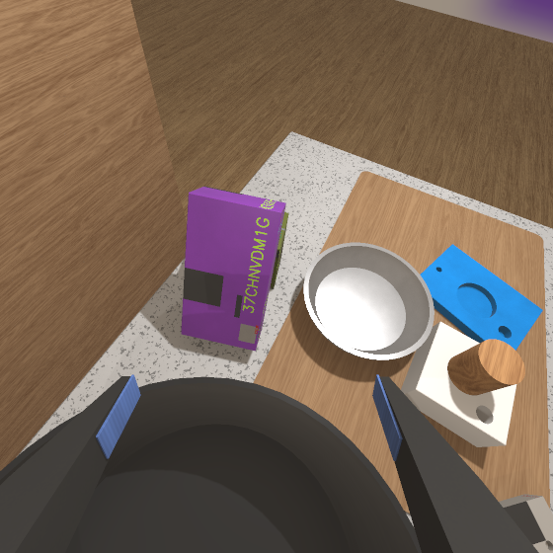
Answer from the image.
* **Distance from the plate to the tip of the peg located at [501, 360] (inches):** 1.7 in
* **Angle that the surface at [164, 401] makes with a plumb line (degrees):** 6°
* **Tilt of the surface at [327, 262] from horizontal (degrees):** 65°
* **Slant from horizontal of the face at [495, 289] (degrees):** 1°
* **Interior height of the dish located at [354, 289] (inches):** 1.0 in
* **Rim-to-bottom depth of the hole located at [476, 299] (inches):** 0.3 in
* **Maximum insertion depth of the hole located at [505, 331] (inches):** 0.4 in
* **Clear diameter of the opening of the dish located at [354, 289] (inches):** 4.9 in
